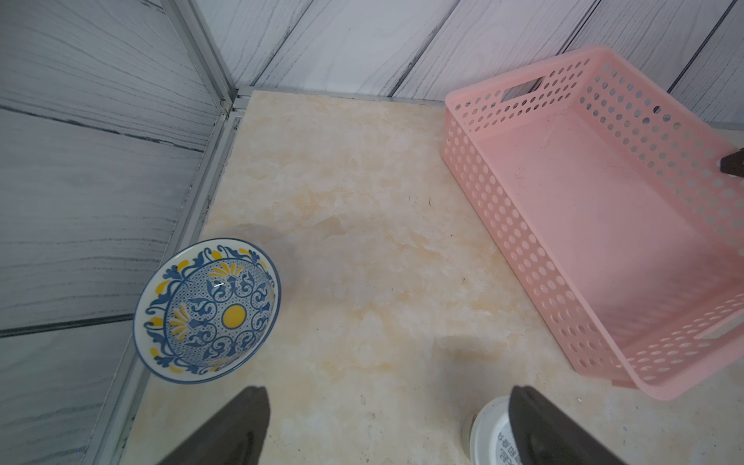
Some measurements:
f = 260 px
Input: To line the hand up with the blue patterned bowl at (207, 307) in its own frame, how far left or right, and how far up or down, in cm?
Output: 17.5 cm to the left, 8.5 cm down
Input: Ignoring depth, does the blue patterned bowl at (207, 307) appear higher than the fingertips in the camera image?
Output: yes
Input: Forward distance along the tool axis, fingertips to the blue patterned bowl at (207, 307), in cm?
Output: about 14.6 cm
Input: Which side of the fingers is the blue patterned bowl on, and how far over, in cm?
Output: 17.5 cm to the left
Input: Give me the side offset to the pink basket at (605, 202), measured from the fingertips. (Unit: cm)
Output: 30.6 cm to the right
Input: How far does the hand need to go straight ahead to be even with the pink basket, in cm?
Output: about 27.7 cm
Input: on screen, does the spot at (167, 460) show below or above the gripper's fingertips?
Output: below
